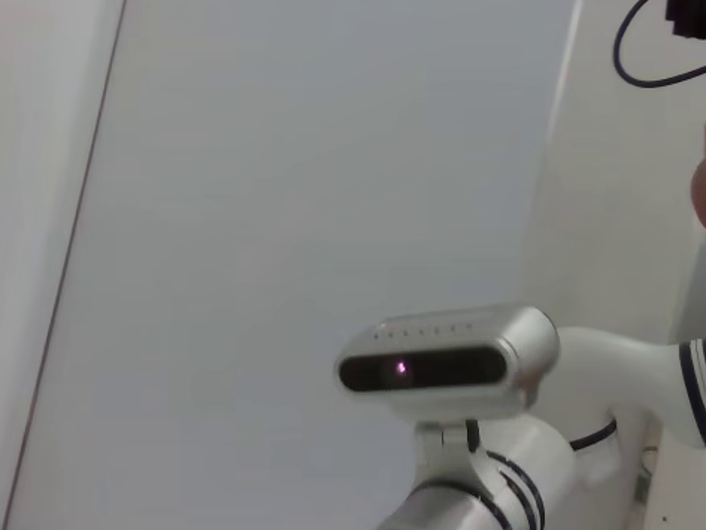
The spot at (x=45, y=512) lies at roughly 761 millimetres from the camera.
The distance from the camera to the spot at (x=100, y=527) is 755 millimetres.
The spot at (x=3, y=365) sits 714 millimetres from the camera.
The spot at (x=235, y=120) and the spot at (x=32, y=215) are 188 millimetres apart.
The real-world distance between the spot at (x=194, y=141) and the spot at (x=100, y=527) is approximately 339 millimetres.
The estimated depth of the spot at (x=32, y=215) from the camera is 716 millimetres.
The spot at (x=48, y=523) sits 759 millimetres from the camera.
